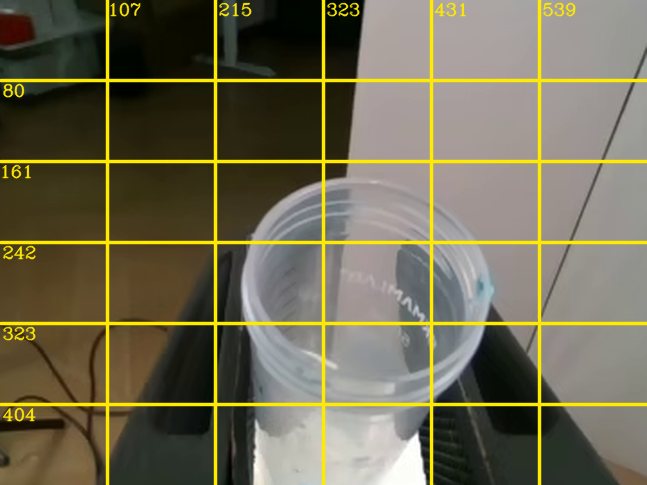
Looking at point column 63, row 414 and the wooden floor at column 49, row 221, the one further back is the wooden floor at column 49, row 221.
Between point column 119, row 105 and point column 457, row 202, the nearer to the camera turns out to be point column 457, row 202.
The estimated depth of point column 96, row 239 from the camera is 6.0 ft.
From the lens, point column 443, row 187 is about 3.4 ft away.
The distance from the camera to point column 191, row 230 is 6.2 ft.
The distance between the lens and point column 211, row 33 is 11.2 ft.
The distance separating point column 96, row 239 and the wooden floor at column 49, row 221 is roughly 0.7 ft.
